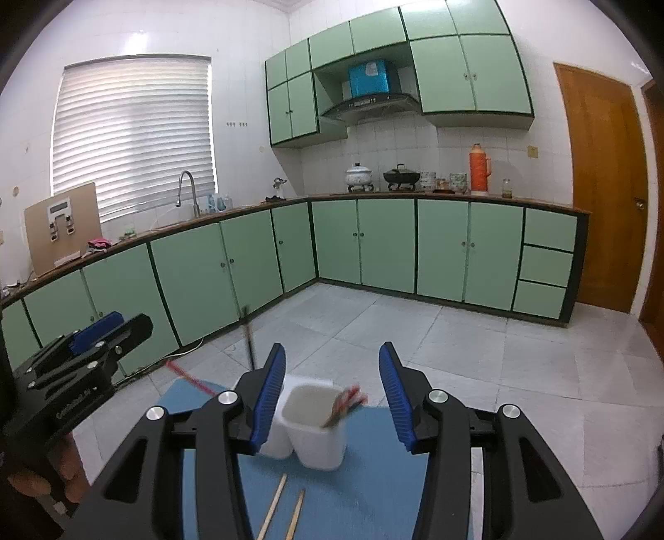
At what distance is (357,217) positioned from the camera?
1.875 m

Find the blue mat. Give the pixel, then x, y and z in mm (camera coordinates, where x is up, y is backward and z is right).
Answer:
(365,490), at (-274, -254, 44)

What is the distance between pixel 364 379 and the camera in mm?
1132

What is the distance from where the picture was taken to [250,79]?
182.8 centimetres

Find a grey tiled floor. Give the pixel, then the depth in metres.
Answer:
(456, 352), 1.214 metres

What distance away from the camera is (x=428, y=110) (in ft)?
4.357

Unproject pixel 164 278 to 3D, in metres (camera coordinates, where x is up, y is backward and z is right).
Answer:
(0.029, -1.224, -0.952)

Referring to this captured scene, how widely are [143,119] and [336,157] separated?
1.863 meters

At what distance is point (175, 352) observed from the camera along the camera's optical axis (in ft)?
4.373

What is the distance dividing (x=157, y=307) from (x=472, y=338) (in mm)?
1824

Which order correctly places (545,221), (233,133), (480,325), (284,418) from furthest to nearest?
(233,133) > (480,325) > (545,221) > (284,418)

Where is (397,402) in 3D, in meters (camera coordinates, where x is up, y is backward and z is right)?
(-0.046, -0.088, 0.025)

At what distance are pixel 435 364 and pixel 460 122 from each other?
1688mm

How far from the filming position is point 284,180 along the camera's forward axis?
7.774 feet

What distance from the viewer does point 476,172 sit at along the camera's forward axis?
1.302 metres

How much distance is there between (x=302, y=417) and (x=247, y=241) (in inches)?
61.04

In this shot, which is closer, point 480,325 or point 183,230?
point 183,230

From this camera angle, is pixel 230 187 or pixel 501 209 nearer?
pixel 501 209

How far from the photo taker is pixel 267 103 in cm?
207.1
